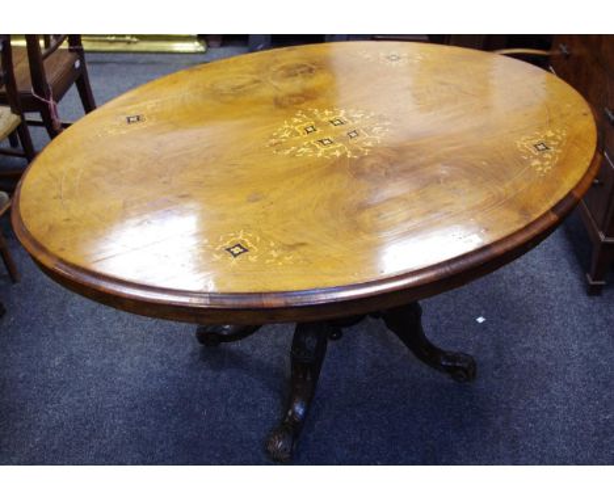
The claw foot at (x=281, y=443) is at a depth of two hundred twenty-two centimetres.
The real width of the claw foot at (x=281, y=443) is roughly six centimetres.
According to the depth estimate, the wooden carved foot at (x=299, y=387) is two hundred twenty-seven centimetres from the camera.
